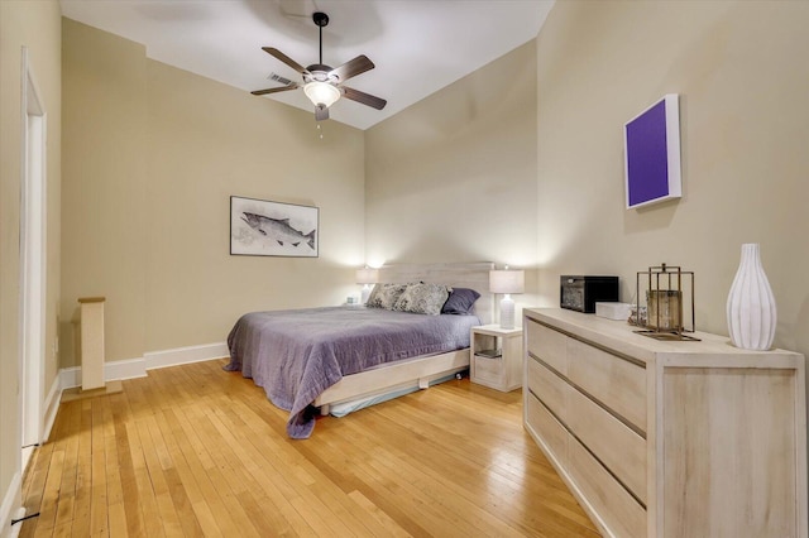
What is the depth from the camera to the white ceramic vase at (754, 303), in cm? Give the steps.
Edges: (751, 242), (751, 350)
Actual size across the view ≈ 34.6 cm
Size in pixels = 350 - 242 = 108 px
Focal length ≈ 340 px
Depth = focal length · actual size / size in pixels = 340 · 34.6 / 108 = 108.9 cm
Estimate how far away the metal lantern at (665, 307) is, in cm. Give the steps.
Edges: (665, 263), (665, 340)
Actual size across the view ≈ 32.9 cm
Size in pixels = 340 - 263 = 77 px
Depth = focal length · actual size / size in pixels = 340 · 32.9 / 77 = 145.3 cm
